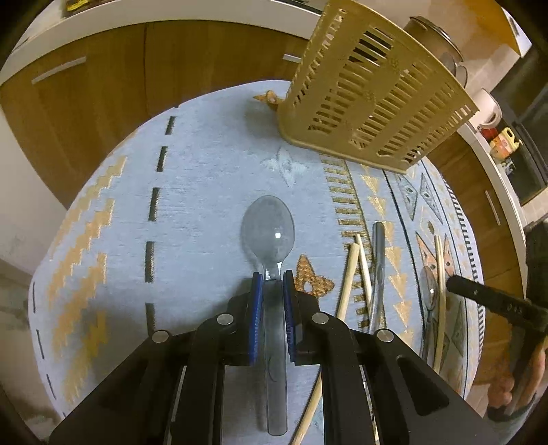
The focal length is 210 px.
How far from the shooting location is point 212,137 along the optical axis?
6.55 inches

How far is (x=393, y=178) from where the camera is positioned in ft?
0.736

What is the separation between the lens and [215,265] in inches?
5.03

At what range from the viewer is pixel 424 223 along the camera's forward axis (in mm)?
215

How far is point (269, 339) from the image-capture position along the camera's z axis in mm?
114

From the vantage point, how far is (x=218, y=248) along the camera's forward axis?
0.133 metres

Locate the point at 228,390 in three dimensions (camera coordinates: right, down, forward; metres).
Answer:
(-0.027, 0.099, 0.098)

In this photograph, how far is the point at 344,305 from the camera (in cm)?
13.9

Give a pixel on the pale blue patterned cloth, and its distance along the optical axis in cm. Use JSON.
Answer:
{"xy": [205, 178], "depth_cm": 14.9}

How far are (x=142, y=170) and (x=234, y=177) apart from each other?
0.242ft

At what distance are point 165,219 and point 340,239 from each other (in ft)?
0.431

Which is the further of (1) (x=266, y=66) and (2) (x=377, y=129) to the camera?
(1) (x=266, y=66)

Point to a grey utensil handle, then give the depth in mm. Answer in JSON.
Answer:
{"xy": [378, 260], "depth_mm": 168}

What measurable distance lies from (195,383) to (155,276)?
0.086m

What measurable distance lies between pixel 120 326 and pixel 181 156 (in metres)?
0.132

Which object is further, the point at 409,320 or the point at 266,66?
the point at 266,66

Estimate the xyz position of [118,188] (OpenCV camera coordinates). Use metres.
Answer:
(-0.116, -0.029, 0.124)

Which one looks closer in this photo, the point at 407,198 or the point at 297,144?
the point at 297,144

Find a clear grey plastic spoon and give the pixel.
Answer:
[268, 229]

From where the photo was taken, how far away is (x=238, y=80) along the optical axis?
295 millimetres
